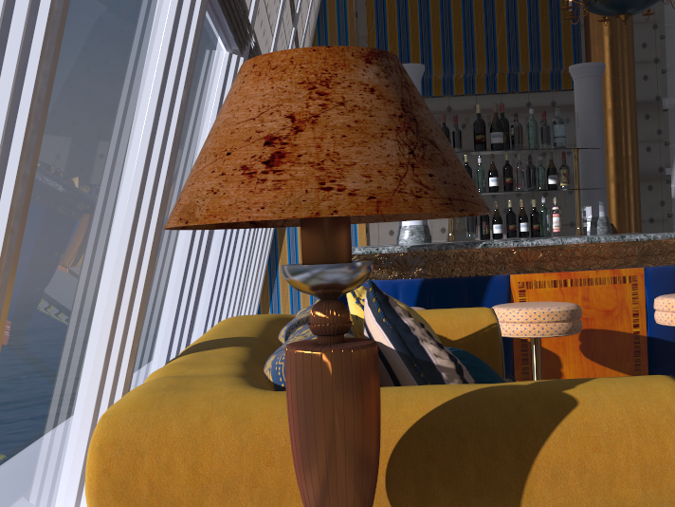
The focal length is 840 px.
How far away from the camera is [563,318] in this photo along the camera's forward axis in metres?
3.53

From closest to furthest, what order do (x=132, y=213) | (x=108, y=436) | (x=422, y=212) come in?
1. (x=422, y=212)
2. (x=108, y=436)
3. (x=132, y=213)

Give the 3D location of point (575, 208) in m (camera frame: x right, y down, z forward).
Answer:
(1.55, -0.29, 5.52)

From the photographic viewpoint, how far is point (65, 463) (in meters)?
2.58

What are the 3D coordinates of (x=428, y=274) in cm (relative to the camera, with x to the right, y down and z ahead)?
(44, 10, 410)

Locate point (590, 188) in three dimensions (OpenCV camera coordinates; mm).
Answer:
(1665, -428, 5614)

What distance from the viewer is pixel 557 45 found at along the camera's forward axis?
10.6 m

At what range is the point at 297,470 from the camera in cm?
114

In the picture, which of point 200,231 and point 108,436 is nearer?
point 108,436

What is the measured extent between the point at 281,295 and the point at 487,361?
7999 mm

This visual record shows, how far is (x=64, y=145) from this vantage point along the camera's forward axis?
19.9m

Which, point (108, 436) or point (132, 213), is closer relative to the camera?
point (108, 436)

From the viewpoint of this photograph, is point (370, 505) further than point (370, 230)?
No

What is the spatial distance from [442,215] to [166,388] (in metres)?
0.56

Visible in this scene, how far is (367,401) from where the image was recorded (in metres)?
1.12

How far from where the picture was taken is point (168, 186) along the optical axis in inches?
126

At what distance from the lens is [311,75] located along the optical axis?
1032mm

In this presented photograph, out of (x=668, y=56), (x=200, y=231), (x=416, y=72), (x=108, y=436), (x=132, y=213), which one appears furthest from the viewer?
(x=668, y=56)

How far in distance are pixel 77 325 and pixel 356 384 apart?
64.6 ft

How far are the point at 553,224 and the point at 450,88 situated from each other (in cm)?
554

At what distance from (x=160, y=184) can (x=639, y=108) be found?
9.00 meters

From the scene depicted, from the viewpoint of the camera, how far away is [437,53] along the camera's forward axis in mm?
10591

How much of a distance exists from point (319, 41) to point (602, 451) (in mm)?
9867
